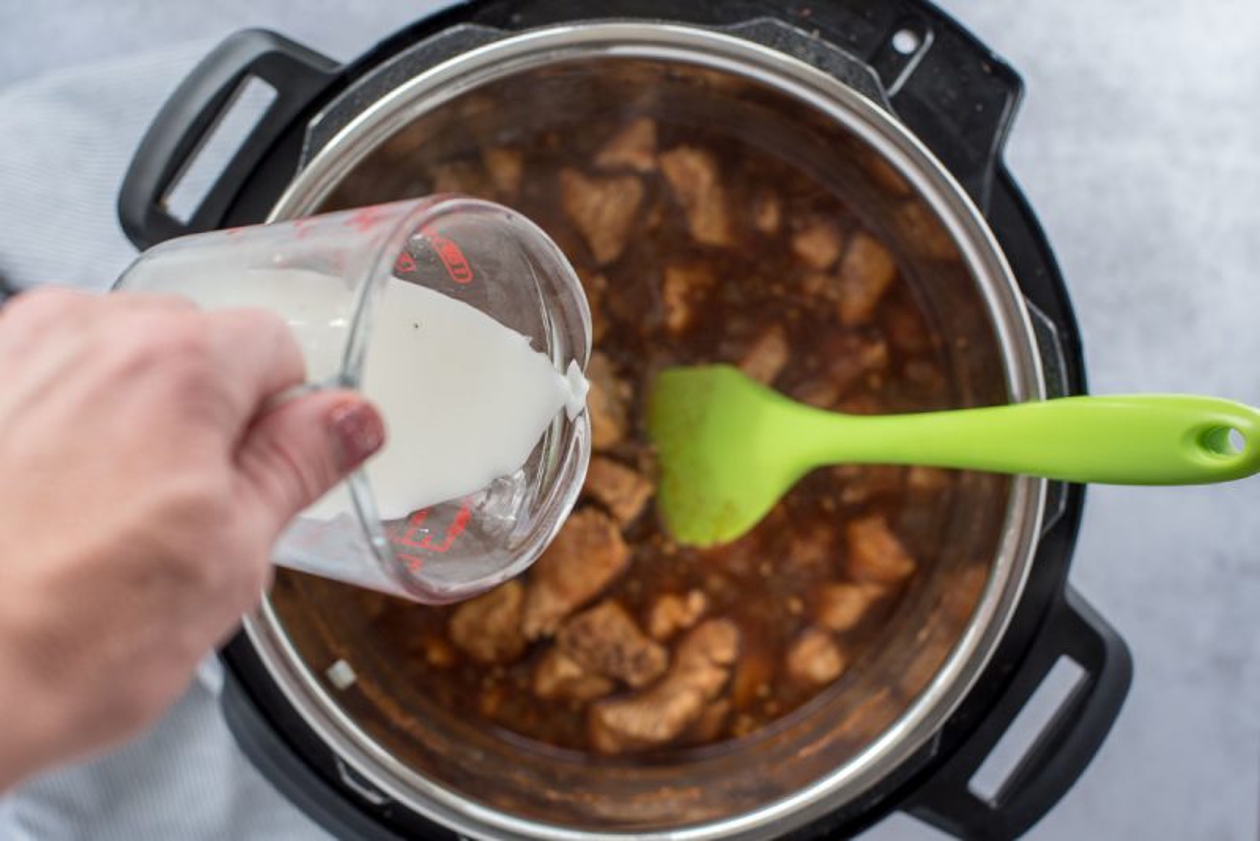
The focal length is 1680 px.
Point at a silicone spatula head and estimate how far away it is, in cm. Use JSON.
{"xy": [715, 452], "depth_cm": 53.7}
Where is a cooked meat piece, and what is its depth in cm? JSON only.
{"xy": [670, 693], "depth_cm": 54.6}
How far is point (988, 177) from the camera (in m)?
0.481
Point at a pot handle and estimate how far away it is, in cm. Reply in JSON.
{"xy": [203, 118], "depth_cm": 46.3}
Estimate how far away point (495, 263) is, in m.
0.438
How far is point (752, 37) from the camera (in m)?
0.478
